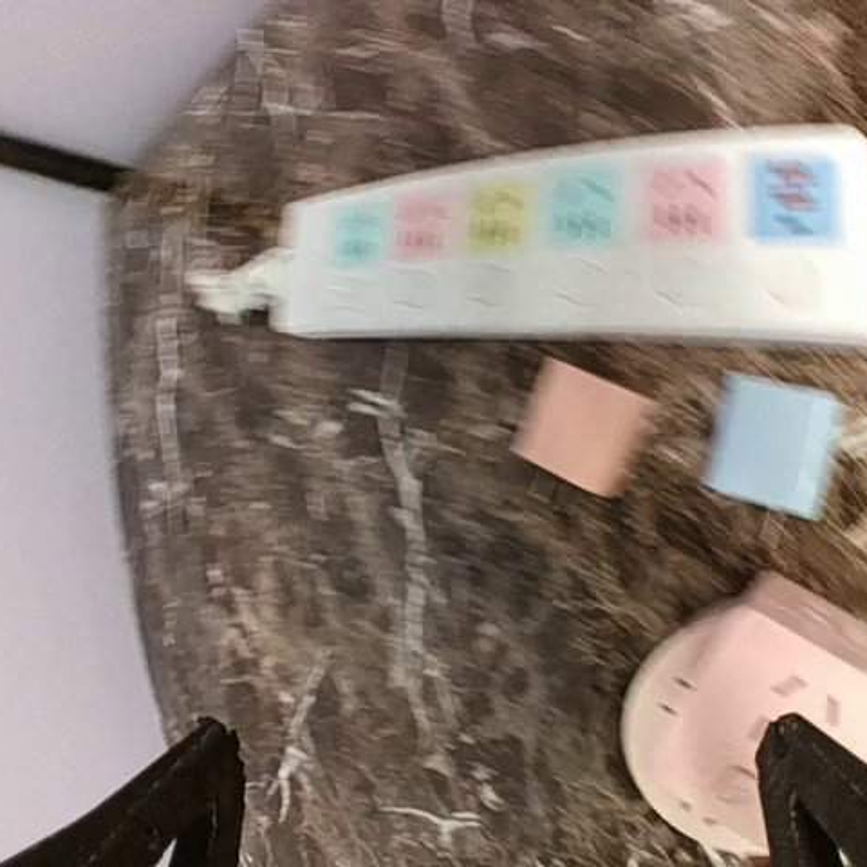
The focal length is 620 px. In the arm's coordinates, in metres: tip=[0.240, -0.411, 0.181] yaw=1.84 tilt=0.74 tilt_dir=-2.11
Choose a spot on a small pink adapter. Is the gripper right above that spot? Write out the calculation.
Small pink adapter: at (781, 651)
Going straight down, the gripper lands at: (727, 598)
Gap right in the image ≈ 0.033 m
Gap up in the image ≈ 0.002 m
Image right, in the arm's axes = (cos(yaw), sin(yaw)) = (cos(1.84), sin(1.84)) = (-0.266, 0.964)
Image up, in the arm's axes = (-sin(yaw), cos(yaw)) = (-0.964, -0.266)
Move = gap right × image right + gap up × image up = 0.033 × (-0.266, 0.964) + 0.002 × (-0.964, -0.266) = (-0.011, 0.031) m
Target = tip + move = (0.240, -0.411) + (-0.011, 0.031) = (0.229, -0.380) m
Length of the move = √((-0.011)² + 0.031²) = 0.033 m
Lined up (within 0.02 m)? 0.033 ≥ 0.02, so no
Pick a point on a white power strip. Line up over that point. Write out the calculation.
White power strip: at (739, 235)
Going straight down, the gripper lands at: (727, 598)
Gap right in the image ≈ 0.020 m
Gap up in the image ≈ 0.135 m
Image right, in the arm's axes = (cos(yaw), sin(yaw)) = (cos(1.84), sin(1.84)) = (-0.266, 0.964)
Image up, in the arm's axes = (-sin(yaw), cos(yaw)) = (-0.964, -0.266)
Move = gap right × image right + gap up × image up = 0.020 × (-0.266, 0.964) + 0.135 × (-0.964, -0.266) = (-0.135, -0.017) m
Target = tip + move = (0.240, -0.411) + (-0.135, -0.017) = (0.105, -0.428) m
Length of the move = √((-0.135)² + (-0.017)²) = 0.136 m
Lined up already (within 0.02 m)? 0.136 ≥ 0.02, so no
